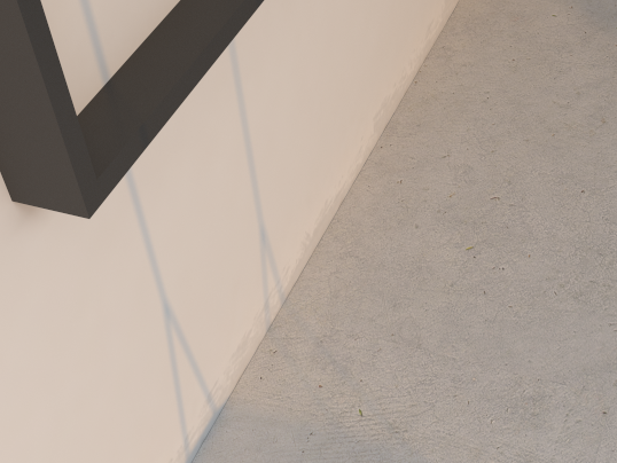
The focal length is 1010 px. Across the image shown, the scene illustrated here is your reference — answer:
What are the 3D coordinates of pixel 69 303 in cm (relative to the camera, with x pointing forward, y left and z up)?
(134, 32, -10)

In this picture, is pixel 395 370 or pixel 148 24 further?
pixel 395 370

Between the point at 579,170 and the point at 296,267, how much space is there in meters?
0.70

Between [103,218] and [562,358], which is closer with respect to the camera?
[103,218]

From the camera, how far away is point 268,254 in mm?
1962

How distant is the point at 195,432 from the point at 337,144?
0.73 meters

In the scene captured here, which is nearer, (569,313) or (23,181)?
(23,181)

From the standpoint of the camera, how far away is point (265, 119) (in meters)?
1.82

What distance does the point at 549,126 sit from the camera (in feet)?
8.01

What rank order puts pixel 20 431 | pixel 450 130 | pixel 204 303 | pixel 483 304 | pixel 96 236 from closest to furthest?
pixel 20 431, pixel 96 236, pixel 204 303, pixel 483 304, pixel 450 130

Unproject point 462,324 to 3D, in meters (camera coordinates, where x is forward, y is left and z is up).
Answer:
(2.00, -0.31, -0.18)

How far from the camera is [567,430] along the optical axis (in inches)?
70.4

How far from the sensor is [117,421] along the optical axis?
5.00 ft

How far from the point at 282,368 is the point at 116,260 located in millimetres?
607

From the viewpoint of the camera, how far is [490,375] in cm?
190

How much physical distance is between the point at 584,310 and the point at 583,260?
0.14 metres

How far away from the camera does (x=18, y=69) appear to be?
104 centimetres

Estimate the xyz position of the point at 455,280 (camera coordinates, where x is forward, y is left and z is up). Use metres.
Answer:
(2.09, -0.30, -0.10)

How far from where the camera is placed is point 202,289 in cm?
171

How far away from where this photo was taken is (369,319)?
203 centimetres

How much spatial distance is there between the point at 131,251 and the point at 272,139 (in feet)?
1.58

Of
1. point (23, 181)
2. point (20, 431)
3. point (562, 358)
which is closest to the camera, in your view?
point (23, 181)

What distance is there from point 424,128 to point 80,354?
1.30m
